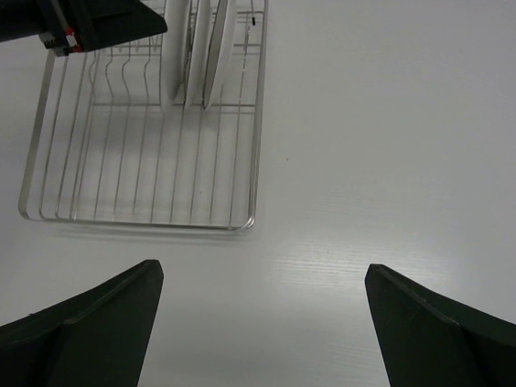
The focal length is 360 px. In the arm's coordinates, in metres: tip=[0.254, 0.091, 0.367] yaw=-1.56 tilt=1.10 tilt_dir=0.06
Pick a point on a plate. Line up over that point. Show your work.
Plate: pixel (222, 34)
Going straight down, the gripper lands at: (291, 296)
Offset right in the picture ~ -0.066 m
Offset up in the picture ~ 0.298 m
Picture right, in the arm's axes = (cos(yaw), sin(yaw)) = (cos(-1.56), sin(-1.56)) = (0.011, -1.000)
Picture up, in the arm's axes = (-sin(yaw), cos(yaw)) = (1.000, 0.011)
Move = offset right * picture right + offset up * picture up = -0.066 * (0.011, -1.000) + 0.298 * (1.000, 0.011) = (0.297, 0.069) m
New position = tip + move = (0.254, 0.091) + (0.297, 0.069) = (0.551, 0.160) m
Length of the move = sqrt(0.297**2 + 0.069**2) = 0.305 m
Lined up before moving (within 0.02 m)? 0.305 >= 0.02, so no
